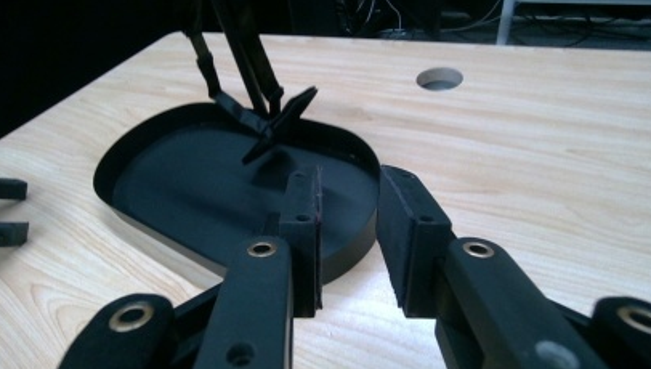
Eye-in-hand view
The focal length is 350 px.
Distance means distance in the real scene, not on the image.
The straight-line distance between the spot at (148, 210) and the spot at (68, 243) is 0.079 metres.
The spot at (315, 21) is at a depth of 1.555 metres.
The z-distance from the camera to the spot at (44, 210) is 0.358 metres.
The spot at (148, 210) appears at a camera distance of 0.323 metres.
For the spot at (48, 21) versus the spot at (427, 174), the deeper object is the spot at (48, 21).
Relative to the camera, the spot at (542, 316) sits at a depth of 0.052 metres.
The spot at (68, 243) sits 0.318 metres from the camera.
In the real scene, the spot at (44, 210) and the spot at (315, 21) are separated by 1.439 metres, point to point.
